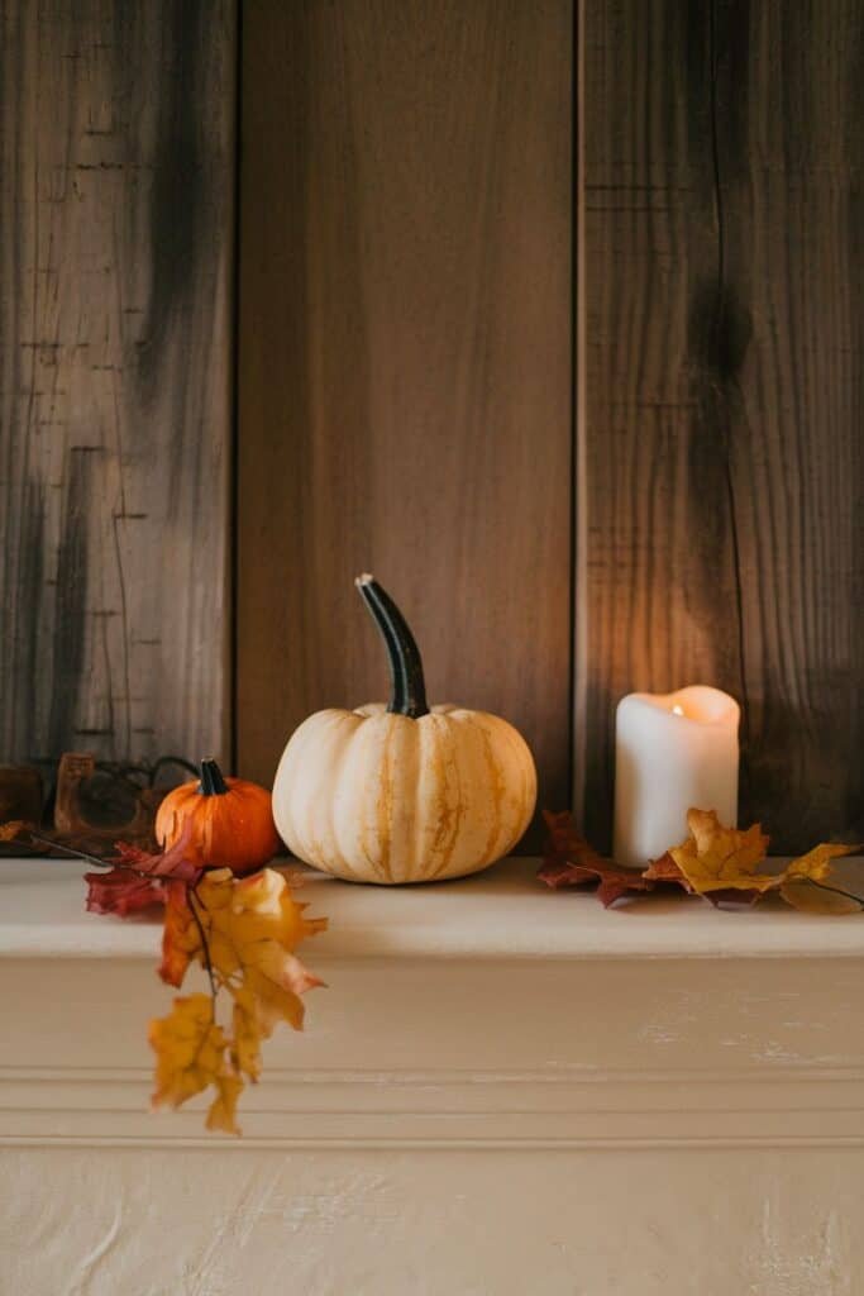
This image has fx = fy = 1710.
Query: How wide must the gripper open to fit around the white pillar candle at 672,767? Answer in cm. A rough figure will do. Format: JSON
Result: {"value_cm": 8}
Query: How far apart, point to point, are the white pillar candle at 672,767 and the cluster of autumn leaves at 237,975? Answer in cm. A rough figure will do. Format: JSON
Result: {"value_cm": 30}
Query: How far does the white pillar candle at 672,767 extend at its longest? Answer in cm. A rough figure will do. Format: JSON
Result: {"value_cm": 12}
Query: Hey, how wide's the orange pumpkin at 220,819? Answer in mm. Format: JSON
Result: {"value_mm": 73}
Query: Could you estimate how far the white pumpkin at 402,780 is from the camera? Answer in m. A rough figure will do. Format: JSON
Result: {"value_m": 1.00}
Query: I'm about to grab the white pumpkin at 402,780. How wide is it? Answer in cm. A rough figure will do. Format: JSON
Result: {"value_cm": 15}
